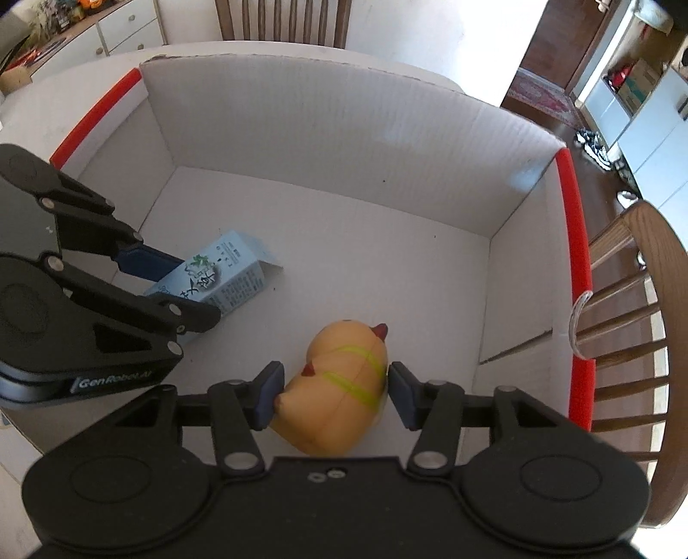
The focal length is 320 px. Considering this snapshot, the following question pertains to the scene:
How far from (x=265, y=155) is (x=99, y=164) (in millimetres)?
124

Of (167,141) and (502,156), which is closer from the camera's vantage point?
(502,156)

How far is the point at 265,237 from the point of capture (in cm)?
22.6

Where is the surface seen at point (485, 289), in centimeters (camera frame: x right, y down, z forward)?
(11.0, -0.4, 21.8)

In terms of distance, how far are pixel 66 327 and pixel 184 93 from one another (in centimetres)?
18.4

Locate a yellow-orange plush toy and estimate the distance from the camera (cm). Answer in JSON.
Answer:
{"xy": [340, 387], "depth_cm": 12.8}

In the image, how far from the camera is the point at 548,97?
5.634ft

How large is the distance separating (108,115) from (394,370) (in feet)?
0.758

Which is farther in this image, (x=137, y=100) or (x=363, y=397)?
(x=137, y=100)

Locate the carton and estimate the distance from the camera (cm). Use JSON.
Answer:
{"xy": [224, 280], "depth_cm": 17.9}

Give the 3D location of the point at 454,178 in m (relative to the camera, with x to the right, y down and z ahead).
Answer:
(0.078, -0.077, 0.193)

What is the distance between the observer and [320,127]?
0.187 m

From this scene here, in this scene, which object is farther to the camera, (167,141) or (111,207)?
(167,141)

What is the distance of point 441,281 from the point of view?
0.724 ft

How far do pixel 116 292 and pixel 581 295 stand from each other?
191mm

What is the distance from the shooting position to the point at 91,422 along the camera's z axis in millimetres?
168

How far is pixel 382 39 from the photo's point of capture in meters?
0.795

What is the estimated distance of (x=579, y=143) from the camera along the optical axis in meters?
1.546

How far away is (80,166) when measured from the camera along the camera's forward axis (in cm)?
14.1
